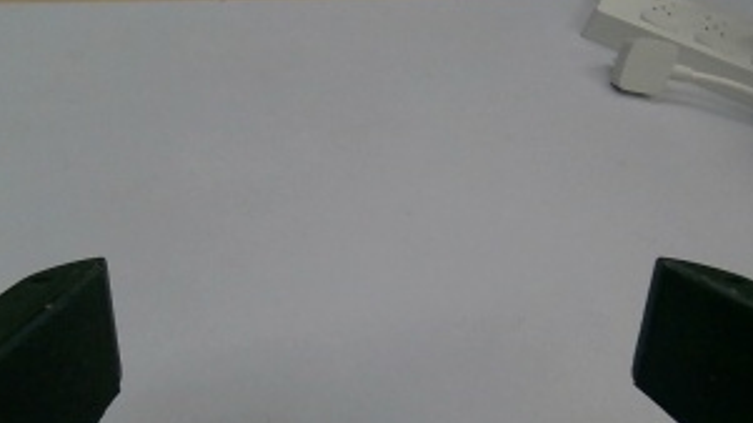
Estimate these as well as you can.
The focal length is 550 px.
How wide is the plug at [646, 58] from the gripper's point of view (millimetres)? approximately 41 millimetres
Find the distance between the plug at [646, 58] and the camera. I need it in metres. approximately 0.388 metres
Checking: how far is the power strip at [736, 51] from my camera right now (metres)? approximately 0.423 metres
